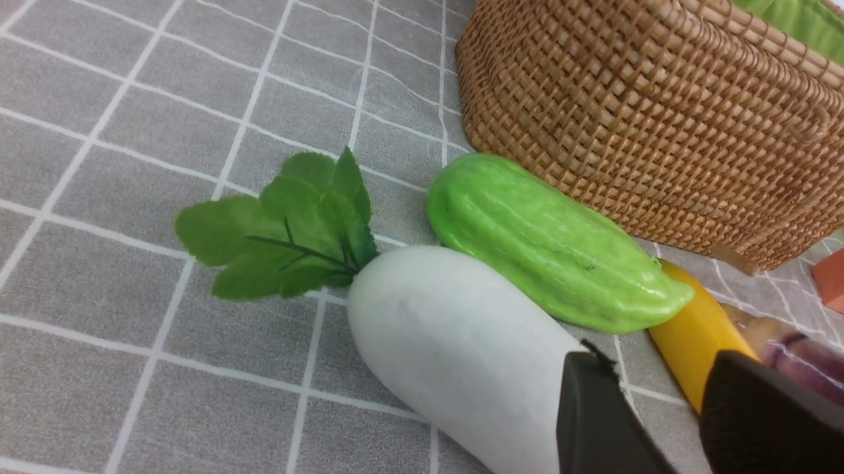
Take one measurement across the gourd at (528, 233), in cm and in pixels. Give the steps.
Actual span ≈ 13.1 cm
Edge pixels: (437, 174), (663, 322)
Span in pixels = √((663 − 437)² + (322 − 174)²) = 270 px
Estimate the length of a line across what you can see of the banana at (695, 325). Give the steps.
Actual span ≈ 4.1 cm
Edge pixels: (659, 353), (721, 307)
Span in pixels = √((721 − 659)² + (353 − 307)²) = 77 px
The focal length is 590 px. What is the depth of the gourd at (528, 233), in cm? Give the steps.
Distance from the camera = focal length × actual span ÷ span in pixels = 590 × 13.1 ÷ 270 = 28.6 cm
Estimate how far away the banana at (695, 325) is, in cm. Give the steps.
Distance from the camera = focal length × actual span ÷ span in pixels = 590 × 4.1 ÷ 77 = 31.4 cm
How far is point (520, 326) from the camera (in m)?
0.20
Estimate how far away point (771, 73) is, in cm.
27.7
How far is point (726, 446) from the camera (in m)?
0.11
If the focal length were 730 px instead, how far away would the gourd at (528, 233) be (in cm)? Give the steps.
Distance from the camera = focal length × actual span ÷ span in pixels = 730 × 13.1 ÷ 270 = 35.4 cm
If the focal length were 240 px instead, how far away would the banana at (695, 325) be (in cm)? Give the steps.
Distance from the camera = focal length × actual span ÷ span in pixels = 240 × 4.1 ÷ 77 = 12.8 cm
